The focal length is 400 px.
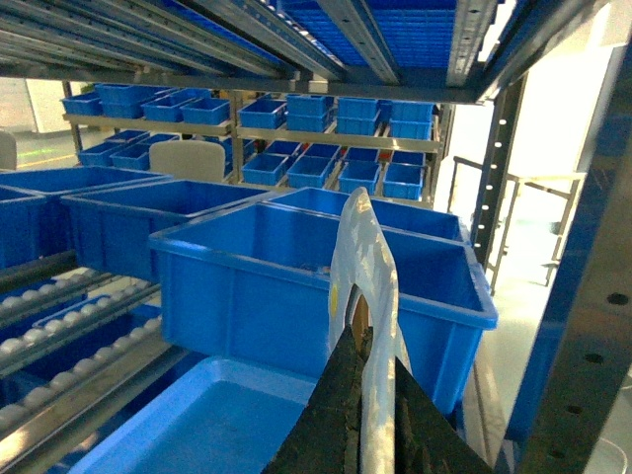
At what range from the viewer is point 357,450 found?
0.073m

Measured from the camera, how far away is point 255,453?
447 millimetres

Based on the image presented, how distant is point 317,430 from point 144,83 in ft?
4.286

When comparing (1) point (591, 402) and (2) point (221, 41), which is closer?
(1) point (591, 402)

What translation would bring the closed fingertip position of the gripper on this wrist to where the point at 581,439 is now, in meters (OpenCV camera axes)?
(0.210, 0.142, 0.226)

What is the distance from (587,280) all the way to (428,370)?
0.880ft

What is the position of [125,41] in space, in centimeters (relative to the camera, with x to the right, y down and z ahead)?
(-40.4, -42.0, 80.9)

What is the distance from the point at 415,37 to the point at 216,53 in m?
0.415

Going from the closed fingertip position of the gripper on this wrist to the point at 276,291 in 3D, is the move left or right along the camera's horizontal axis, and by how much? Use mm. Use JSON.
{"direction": "left", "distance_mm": 70}

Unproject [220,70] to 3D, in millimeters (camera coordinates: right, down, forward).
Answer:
(-275, -476, 1072)

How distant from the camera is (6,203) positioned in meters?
0.794

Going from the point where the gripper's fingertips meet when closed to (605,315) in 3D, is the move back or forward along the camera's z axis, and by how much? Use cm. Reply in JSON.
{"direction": "forward", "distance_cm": 18.4}

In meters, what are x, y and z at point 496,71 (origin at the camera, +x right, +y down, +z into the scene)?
(0.337, -0.334, 0.751)

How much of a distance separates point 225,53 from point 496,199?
2.228 ft

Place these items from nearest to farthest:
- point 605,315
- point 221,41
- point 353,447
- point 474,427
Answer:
point 353,447 < point 605,315 < point 474,427 < point 221,41

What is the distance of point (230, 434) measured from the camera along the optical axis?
471 mm

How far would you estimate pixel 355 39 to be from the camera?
0.664 metres

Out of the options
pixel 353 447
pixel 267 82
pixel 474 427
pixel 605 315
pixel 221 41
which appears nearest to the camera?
pixel 353 447

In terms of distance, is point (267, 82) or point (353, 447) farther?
point (267, 82)

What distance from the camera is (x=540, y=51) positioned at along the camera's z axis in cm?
55.6

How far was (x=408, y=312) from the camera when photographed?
0.491m

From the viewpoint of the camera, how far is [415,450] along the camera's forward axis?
62mm

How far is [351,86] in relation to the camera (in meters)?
1.067

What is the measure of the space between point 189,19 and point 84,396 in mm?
595

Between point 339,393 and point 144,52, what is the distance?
1075mm

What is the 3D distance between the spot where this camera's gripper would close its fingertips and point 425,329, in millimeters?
416

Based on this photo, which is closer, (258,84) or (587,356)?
(587,356)
